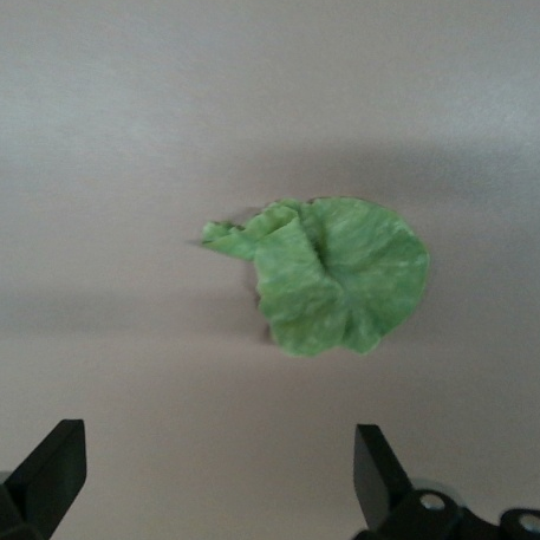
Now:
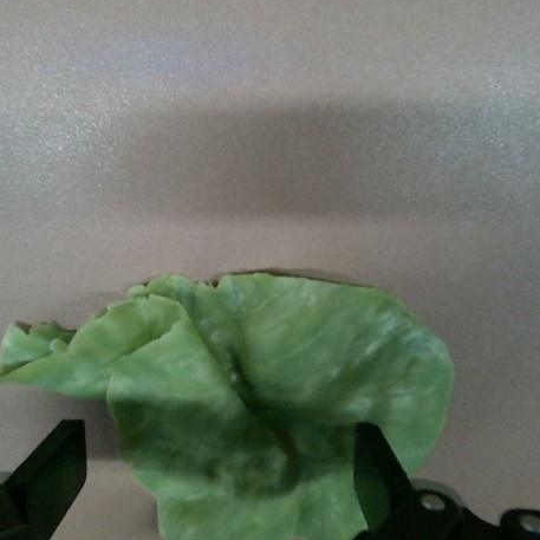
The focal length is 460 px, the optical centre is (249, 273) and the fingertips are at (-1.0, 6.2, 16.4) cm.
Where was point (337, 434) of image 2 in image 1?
[367, 284]
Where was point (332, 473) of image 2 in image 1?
[364, 306]
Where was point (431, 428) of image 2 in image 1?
[417, 286]
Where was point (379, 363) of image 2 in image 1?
[391, 247]
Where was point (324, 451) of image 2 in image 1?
[360, 293]
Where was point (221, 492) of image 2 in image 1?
[306, 313]
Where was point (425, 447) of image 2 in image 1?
[414, 297]
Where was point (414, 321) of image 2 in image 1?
[409, 228]
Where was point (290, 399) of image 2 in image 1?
[344, 263]
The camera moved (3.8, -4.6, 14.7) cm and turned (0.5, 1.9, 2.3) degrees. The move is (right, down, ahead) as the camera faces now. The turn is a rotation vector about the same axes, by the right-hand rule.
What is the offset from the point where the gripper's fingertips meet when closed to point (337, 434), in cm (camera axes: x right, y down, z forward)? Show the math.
Match in image 1: (367, 284)
Lens distortion: small
Corrected for the turn = (367, 284) rotated by (-0.5, -1.9, -2.3) degrees = (351, 284)
Disparity in y = 284 - 434 = -150 px
Pixels from centre = 284 - 273 = 11 px
Depth = (focal length · move down - pixels from centre · move ahead) / disparity = (460 · (-4.6) - 11 · 14.7) / (-150) = (-2116 - 161.7) / (-150) = -2277.7 / (-150) = 15.2 cm
Right of the camera = (x - centre x) · depth / focal length = (337 - 249) · 15.2 / 460 = 2.9 cm
Down from the camera = (y - centre y) · depth / focal length = (434 - 273) · 15.2 / 460 = 5.3 cm
Offset = (right, down, depth) - fingertips = (2.9, 5.3, 15.2) - (-1.0, 6.2, 16.4) = (3.9, -0.9, -1.2) cm
Would the fingertips close on that exact spot? maybe
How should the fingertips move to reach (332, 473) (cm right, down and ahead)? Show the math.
Match in image 1: (364, 306)
Lens distortion: small
Corrected for the turn = (364, 306) rotated by (-0.5, -1.9, -2.3) degrees = (349, 305)
Disparity in y = 305 - 473 = -168 px
Pixels from centre = 305 - 273 = 32 px
Depth = (focal length · move down - pixels from centre · move ahead) / disparity = (460 · (-4.6) - 32 · 14.7) / (-168) = (-2116 - 470.4) / (-168) = -2586.4 / (-168) = 15.4 cm
Right of the camera = (x - centre x) · depth / focal length = (332 - 249) · 15.4 / 460 = 2.8 cm
Down from the camera = (y - centre y) · depth / focal length = (473 - 273) · 15.4 / 460 = 6.7 cm
Offset = (right, down, depth) - fingertips = (2.8, 6.7, 15.4) - (-1.0, 6.2, 16.4) = (3.8, 0.5, -1.0) cm
Would the fingertips close on that exact spot? maybe
